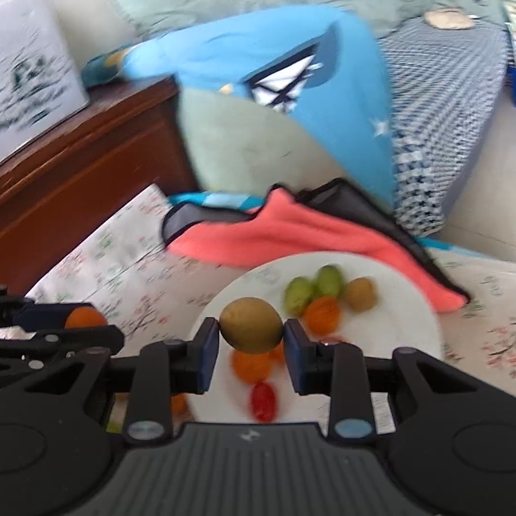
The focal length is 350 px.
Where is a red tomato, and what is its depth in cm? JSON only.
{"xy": [262, 400], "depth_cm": 22.6}
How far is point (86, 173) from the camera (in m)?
0.414
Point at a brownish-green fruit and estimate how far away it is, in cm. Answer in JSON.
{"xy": [249, 323], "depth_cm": 14.0}
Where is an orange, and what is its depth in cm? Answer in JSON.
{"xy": [252, 368], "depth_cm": 24.2}
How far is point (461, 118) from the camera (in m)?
0.620
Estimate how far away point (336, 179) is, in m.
0.361
